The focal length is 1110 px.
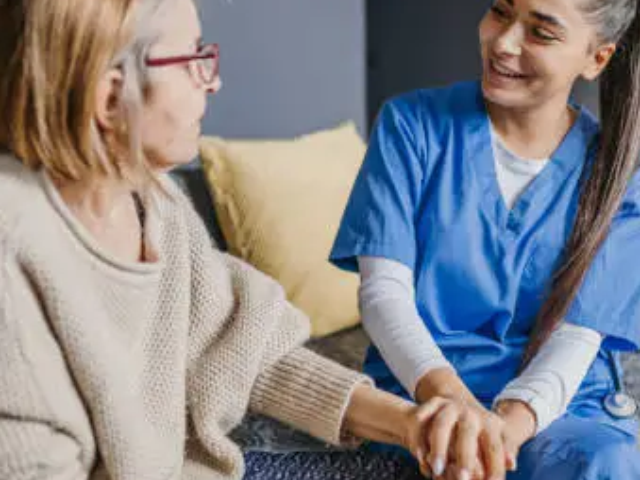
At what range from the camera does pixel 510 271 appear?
151 cm

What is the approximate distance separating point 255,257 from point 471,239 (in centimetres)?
78

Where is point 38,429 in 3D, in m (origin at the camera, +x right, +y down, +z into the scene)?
(-0.24, 0.16, 0.94)

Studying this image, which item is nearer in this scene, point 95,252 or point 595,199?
point 95,252

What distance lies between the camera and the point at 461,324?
1530 mm

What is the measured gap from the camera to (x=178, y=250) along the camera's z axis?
1.16m

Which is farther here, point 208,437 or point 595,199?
point 595,199

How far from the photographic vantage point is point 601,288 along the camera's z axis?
149 cm

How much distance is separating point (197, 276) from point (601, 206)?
23.8 inches

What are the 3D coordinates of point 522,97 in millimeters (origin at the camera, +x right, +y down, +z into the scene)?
(277, -196, 1519)

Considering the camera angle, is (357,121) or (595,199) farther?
(357,121)

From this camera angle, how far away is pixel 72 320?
0.97m

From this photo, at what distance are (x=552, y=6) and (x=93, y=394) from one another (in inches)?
33.2

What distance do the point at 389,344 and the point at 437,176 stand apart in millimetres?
257

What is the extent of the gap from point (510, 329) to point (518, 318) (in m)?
0.02

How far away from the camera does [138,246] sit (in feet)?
3.68

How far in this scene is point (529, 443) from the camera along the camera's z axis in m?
1.35

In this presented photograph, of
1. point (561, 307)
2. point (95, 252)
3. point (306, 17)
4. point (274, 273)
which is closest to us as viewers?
point (95, 252)

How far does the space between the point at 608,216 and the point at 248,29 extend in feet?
4.65

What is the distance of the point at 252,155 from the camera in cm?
226

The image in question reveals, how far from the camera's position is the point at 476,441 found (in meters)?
1.22

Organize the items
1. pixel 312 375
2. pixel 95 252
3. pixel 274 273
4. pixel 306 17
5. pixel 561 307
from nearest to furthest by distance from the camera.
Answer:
pixel 95 252 → pixel 312 375 → pixel 561 307 → pixel 274 273 → pixel 306 17

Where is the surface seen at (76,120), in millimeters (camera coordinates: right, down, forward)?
(-214, -105, 981)
